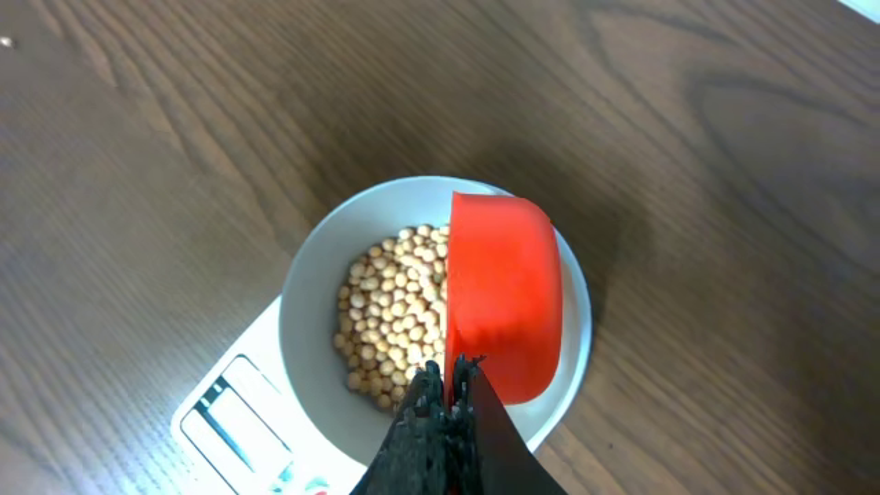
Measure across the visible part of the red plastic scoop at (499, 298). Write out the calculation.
Real span ≈ 2.9 cm
Edges: (448, 297), (561, 301)
Span in pixels = √((561 - 448)² + (301 - 297)²) = 113 px
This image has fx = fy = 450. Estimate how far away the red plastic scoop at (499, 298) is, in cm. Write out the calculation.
Depth = focal length × real span / span in pixels = 450 × 2.9 / 113 = 11.5 cm
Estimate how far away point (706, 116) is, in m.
0.274
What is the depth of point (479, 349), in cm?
10.9
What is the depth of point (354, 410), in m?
0.199
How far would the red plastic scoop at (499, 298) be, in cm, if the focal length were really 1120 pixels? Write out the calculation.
Depth = focal length × real span / span in pixels = 1120 × 2.9 / 113 = 28.7 cm
